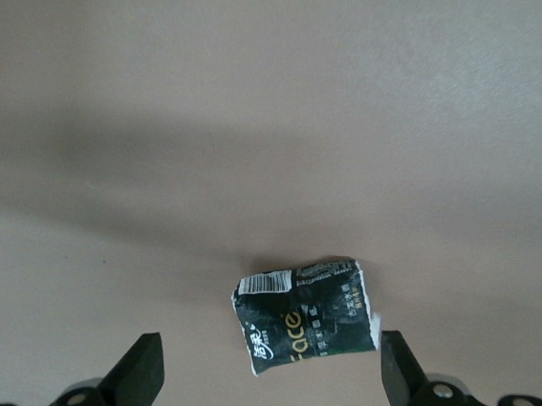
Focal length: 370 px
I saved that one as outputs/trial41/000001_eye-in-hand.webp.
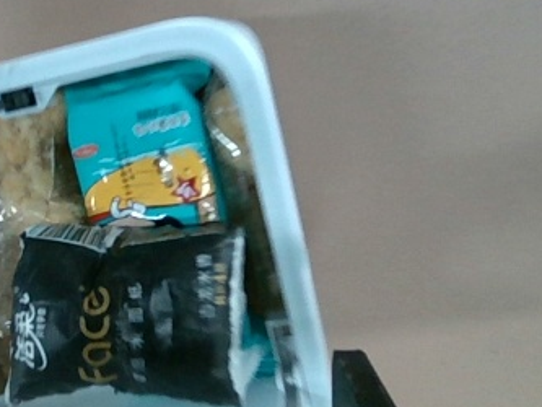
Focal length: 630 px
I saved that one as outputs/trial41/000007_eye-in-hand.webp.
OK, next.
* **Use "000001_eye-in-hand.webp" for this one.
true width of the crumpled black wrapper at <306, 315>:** 2 inches
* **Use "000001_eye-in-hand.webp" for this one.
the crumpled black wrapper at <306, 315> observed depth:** 8 inches
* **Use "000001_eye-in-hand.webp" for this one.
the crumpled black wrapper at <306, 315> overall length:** 3 inches
